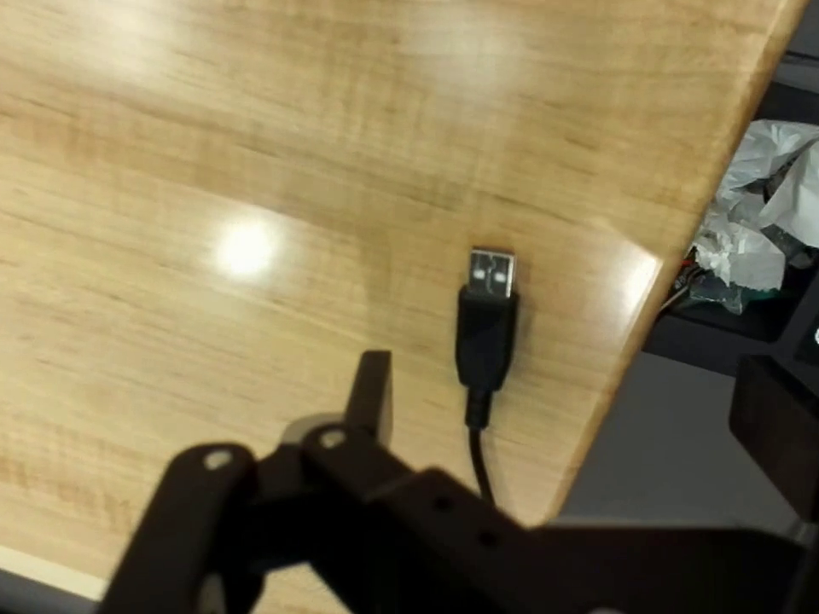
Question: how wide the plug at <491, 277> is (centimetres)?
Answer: 1.6cm

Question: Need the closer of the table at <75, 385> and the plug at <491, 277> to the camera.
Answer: the plug

